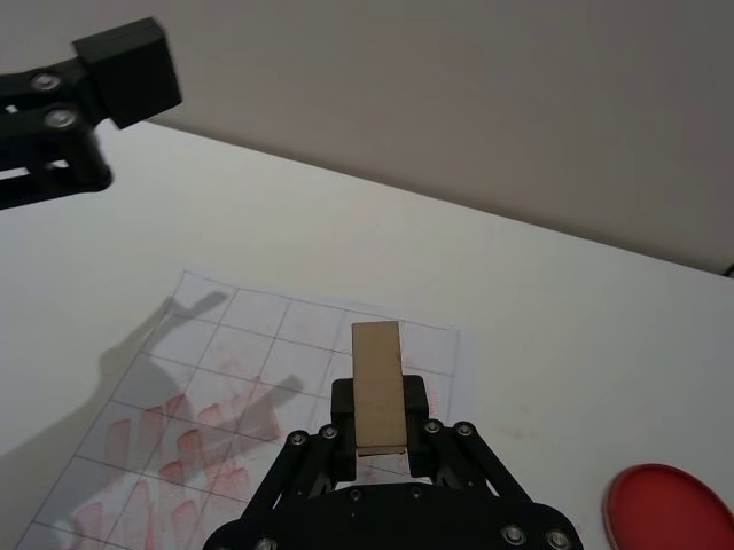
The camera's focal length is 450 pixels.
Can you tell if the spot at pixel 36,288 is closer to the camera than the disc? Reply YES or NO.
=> NO
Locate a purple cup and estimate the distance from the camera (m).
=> There isn't a purple cup in this view.
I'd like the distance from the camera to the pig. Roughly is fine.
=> This image doesn't seem to have a pig in it.
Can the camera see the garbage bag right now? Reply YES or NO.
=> NO
